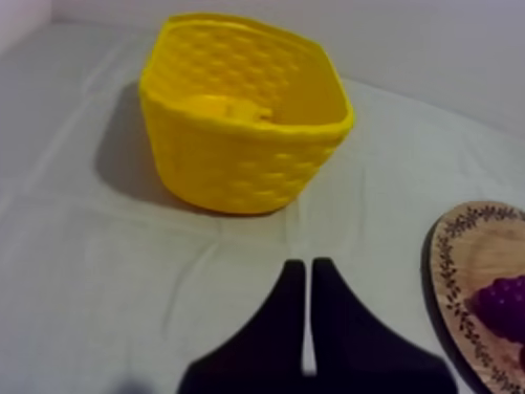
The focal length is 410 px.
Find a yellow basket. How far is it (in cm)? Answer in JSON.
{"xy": [247, 108], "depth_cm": 51.1}
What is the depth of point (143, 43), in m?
0.612
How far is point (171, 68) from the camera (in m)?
0.432
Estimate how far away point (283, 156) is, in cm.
33.1
